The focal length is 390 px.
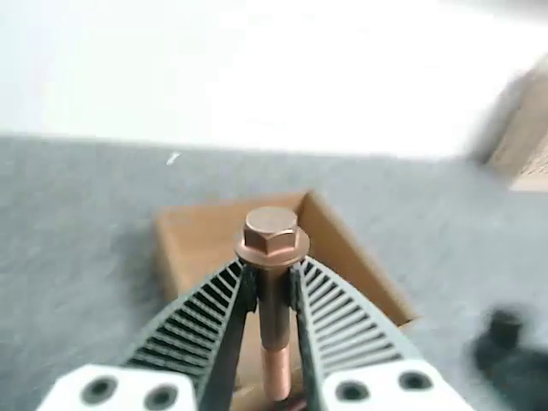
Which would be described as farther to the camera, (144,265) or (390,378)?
(144,265)

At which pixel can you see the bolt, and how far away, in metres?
(273, 256), 0.115 metres

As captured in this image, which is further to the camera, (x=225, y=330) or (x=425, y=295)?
(x=425, y=295)

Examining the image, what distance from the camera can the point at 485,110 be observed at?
574 mm

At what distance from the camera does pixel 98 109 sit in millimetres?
428

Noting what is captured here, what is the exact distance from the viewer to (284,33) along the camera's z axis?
1.404 ft

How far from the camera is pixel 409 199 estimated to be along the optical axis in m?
0.503

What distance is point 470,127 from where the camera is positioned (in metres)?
0.588

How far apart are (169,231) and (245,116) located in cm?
21.4

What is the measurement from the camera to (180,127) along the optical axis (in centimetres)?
46.7

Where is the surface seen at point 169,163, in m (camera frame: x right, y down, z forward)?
(-0.121, -0.048, 0.449)

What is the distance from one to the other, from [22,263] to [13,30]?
221 millimetres

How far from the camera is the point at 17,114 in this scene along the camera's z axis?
40.9cm

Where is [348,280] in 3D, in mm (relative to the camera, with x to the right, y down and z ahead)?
(64, 65, 331)

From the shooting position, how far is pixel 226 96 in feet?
1.497

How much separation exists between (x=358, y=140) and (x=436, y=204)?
0.446 ft

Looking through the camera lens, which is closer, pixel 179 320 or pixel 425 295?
pixel 179 320

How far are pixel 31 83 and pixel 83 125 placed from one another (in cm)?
6.3
